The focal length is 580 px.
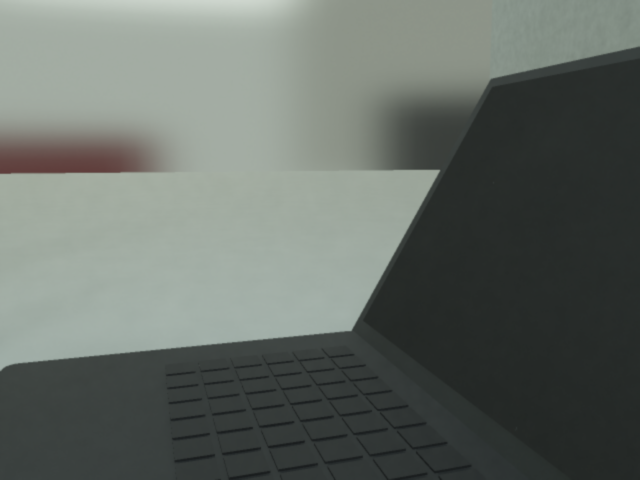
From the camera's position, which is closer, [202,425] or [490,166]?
[202,425]

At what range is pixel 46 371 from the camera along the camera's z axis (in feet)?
1.08

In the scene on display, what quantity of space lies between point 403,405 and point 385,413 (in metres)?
0.01

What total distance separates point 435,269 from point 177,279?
14.05 inches

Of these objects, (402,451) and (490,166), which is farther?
(490,166)

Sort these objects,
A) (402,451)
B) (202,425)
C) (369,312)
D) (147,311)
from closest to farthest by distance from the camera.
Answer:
(402,451) < (202,425) < (369,312) < (147,311)

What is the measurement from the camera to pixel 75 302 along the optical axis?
20.90 inches

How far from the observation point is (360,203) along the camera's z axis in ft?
5.08

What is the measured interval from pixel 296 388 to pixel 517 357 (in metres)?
0.11

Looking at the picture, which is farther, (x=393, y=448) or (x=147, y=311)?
(x=147, y=311)

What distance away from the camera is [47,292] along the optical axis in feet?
1.87

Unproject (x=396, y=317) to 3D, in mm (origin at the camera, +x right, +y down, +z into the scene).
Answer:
(47, 48, 359)

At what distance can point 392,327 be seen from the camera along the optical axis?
35.8 centimetres

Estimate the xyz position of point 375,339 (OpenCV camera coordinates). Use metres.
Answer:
(0.035, 0.063, 0.370)

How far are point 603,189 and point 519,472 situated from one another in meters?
0.13

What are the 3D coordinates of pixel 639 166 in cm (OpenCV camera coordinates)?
(13.6, -3.1, 24.7)

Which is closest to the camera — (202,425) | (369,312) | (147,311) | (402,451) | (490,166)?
(402,451)

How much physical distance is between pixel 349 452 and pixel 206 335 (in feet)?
0.72

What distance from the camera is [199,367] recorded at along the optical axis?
33.5cm

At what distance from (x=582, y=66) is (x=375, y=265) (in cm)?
40.5

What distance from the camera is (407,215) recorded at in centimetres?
124.7

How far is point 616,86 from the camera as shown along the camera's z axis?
0.936ft

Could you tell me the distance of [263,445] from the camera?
0.803 ft
